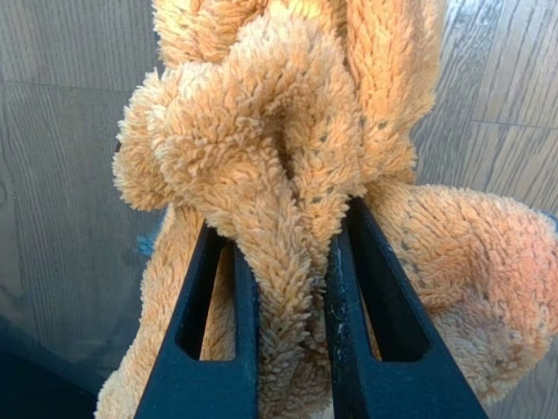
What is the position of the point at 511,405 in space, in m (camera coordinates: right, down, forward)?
(0.246, 0.208, 0.568)

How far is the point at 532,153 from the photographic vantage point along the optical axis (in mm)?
457

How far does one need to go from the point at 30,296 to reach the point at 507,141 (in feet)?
1.519

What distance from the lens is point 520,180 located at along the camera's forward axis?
0.467 meters

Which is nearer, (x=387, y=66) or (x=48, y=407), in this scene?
(x=387, y=66)

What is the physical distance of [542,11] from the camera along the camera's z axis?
0.411m

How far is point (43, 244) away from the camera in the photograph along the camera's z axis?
47.7 cm

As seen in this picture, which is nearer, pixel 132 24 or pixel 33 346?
pixel 132 24

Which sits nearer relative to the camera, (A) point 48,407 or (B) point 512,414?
(A) point 48,407

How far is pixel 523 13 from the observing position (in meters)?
0.411

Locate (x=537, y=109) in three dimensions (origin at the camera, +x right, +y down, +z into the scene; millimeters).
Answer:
(210, -82, 441)

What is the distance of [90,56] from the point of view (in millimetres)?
408

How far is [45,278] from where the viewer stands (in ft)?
1.618

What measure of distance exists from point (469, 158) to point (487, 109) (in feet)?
0.141

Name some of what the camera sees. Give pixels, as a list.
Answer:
- cloth [290,166]

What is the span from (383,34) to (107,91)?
0.361 m

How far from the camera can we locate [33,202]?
459mm

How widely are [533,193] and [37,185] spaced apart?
17.23 inches
